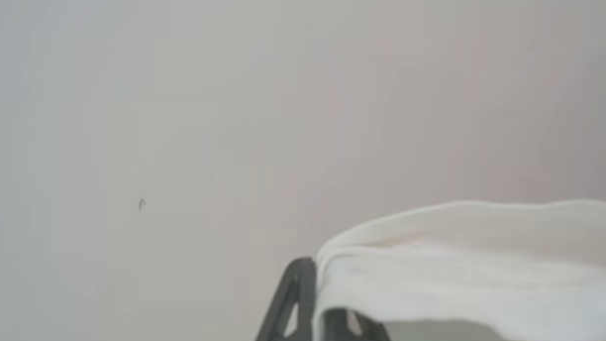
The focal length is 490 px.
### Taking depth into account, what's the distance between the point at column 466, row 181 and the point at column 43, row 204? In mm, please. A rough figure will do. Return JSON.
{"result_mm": 329}

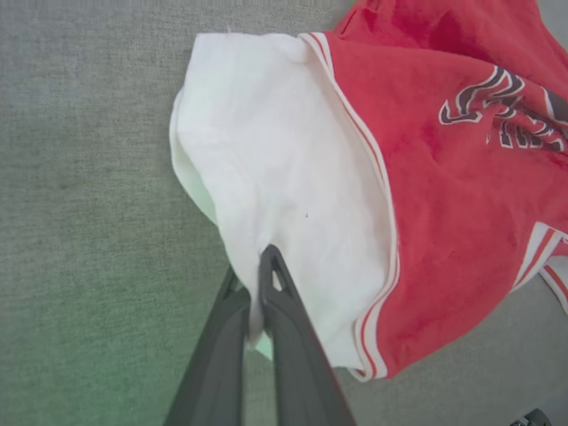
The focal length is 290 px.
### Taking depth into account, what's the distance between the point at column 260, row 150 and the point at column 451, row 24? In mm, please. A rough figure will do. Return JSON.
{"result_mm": 156}

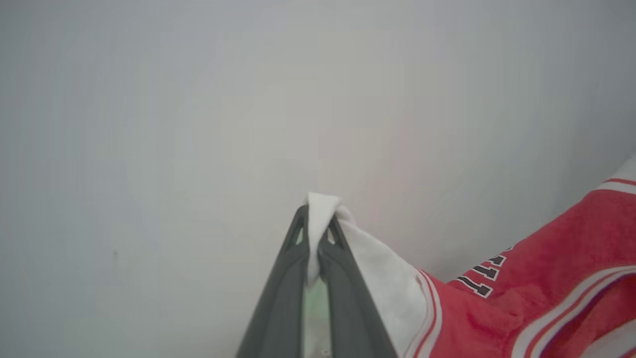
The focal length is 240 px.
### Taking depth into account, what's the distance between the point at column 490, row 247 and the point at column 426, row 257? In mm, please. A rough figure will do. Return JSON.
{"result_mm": 153}

